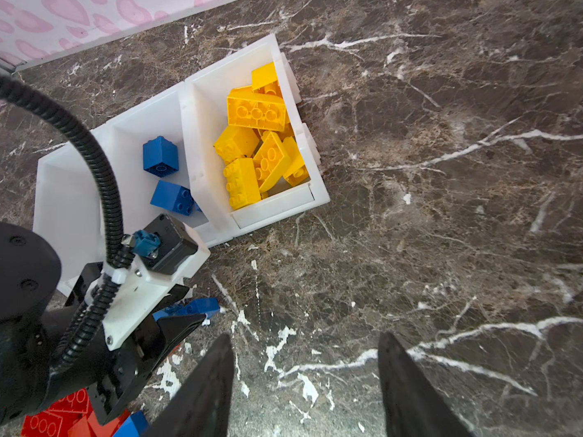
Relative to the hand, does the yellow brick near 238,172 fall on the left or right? left
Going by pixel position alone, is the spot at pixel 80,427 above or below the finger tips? below
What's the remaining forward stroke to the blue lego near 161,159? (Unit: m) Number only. 0.283
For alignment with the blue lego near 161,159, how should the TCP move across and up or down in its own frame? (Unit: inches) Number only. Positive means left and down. [7.5, 1.6]
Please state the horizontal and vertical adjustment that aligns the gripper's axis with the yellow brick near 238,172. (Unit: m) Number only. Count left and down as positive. [0.071, 0.030]
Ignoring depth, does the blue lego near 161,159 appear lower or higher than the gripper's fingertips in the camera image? higher
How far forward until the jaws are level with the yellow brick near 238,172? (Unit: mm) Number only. 214
